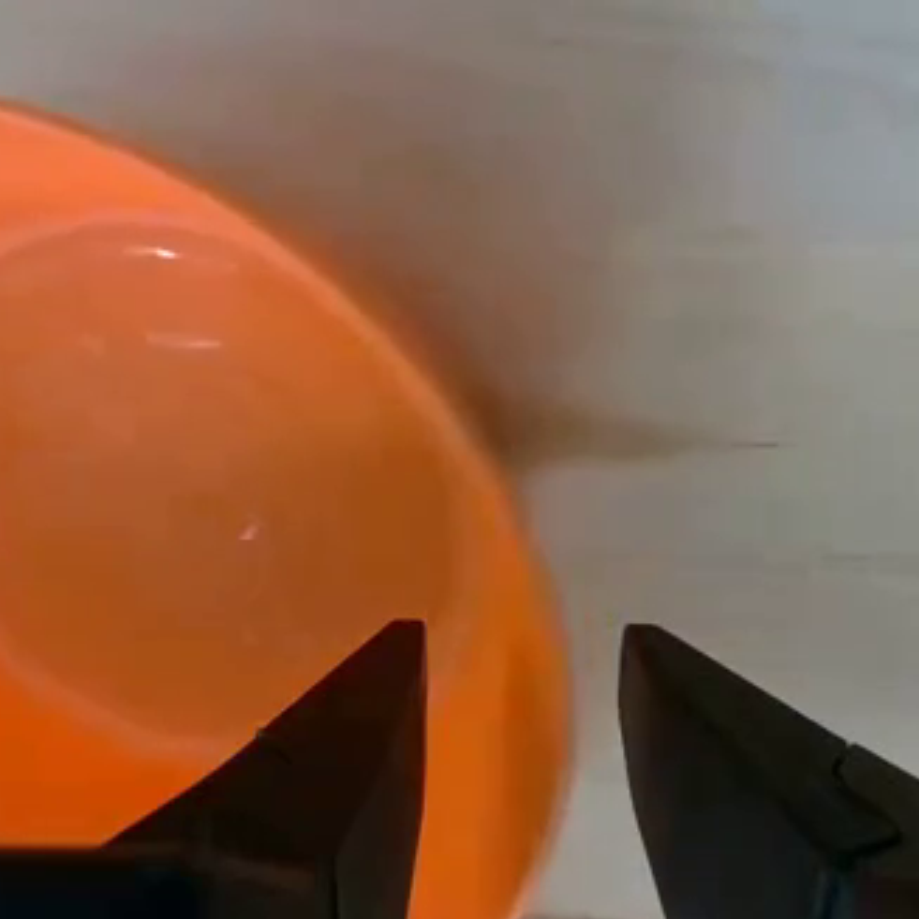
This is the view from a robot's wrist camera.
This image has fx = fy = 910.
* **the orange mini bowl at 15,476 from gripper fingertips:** 86 mm
